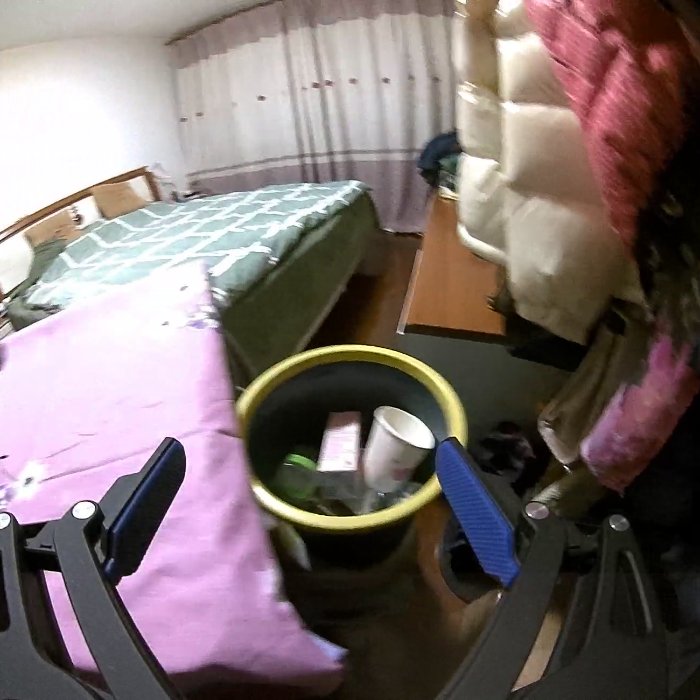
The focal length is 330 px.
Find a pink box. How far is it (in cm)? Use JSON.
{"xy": [340, 445], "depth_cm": 37.5}
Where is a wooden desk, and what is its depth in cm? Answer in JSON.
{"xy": [453, 291], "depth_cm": 73.1}
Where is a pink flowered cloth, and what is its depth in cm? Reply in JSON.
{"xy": [98, 399], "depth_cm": 31.0}
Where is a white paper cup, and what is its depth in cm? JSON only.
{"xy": [394, 447], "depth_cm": 33.9}
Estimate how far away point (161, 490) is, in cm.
9.2
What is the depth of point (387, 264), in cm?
233.7
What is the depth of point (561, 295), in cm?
22.3
